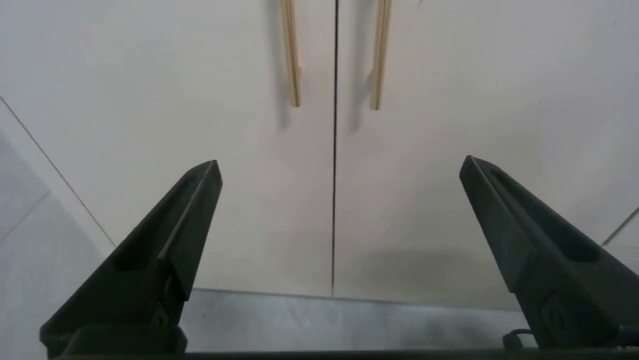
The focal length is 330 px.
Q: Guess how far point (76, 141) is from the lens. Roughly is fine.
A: around 15 inches
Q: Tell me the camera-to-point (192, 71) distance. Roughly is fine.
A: around 13 inches
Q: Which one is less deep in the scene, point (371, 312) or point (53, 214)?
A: point (53, 214)
